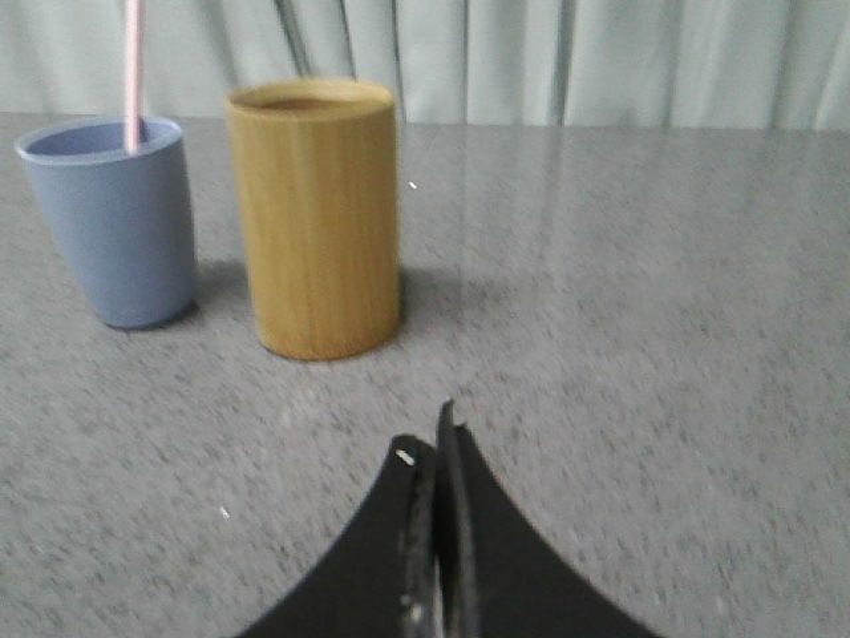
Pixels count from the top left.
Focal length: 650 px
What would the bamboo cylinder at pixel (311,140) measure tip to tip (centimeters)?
Roughly 14.6 cm at its longest.
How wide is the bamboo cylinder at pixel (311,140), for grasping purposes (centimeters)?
Around 7.5 cm, I'd say.
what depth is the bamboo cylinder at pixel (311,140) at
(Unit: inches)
The depth is 11.0 in.
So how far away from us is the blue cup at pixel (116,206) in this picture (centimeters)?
I'd say 32.6 cm.
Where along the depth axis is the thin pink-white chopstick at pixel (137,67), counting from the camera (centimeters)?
Roughly 36.7 cm from the viewpoint.
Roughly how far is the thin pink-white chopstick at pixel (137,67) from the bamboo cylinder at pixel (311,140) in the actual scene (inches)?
Somewhere around 6.0 in.
